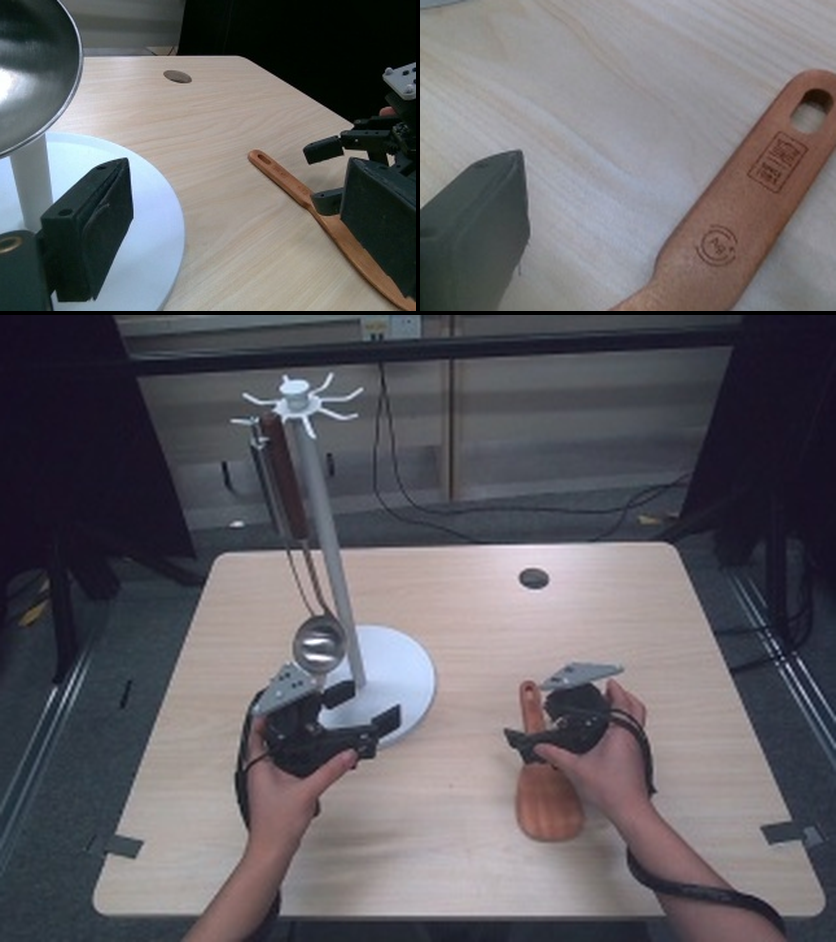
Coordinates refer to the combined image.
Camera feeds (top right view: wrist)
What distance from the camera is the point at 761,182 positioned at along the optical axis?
12.7cm

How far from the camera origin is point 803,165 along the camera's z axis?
5.08 inches

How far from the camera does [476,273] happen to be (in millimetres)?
74

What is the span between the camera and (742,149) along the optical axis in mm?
134

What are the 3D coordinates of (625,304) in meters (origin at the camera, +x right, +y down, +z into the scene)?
(0.000, 0.042, 0.120)

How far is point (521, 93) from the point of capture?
0.158m

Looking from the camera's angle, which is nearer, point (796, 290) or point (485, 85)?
point (796, 290)

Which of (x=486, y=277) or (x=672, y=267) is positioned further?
(x=672, y=267)

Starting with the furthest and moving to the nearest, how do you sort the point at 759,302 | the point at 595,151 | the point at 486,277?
the point at 595,151, the point at 759,302, the point at 486,277

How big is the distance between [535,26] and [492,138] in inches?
2.10

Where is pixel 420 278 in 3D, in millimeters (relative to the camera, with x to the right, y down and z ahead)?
(-31, 19, 65)

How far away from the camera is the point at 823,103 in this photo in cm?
14.5

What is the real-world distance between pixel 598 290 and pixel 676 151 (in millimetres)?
51

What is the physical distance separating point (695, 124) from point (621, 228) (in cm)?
4.5

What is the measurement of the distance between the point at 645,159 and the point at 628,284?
0.135 feet

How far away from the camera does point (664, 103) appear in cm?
15.2

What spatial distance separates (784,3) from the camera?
171 millimetres

